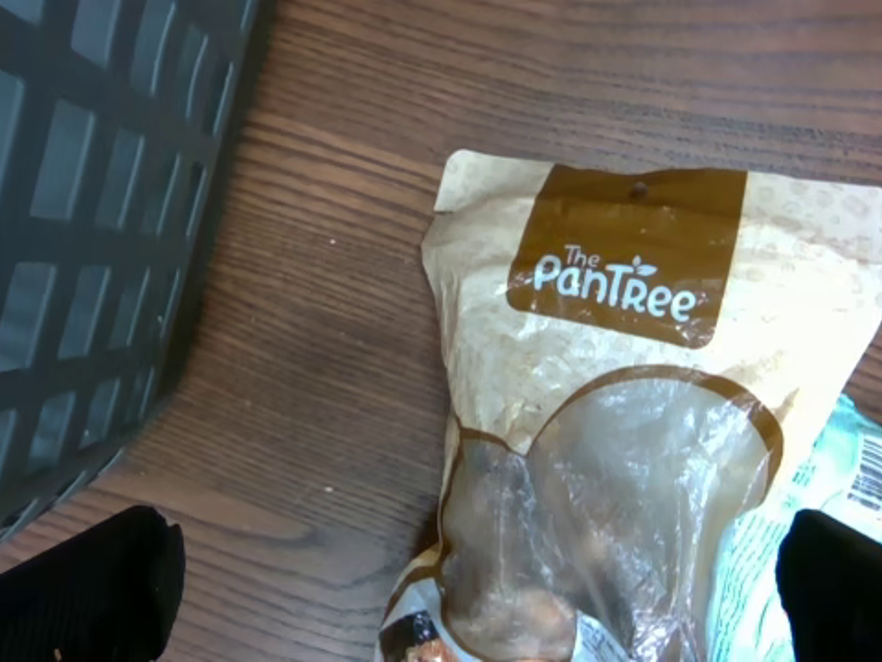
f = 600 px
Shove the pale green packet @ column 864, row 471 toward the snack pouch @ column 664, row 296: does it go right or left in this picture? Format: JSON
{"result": "left"}

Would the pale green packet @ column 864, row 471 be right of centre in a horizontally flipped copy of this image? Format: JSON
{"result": "no"}

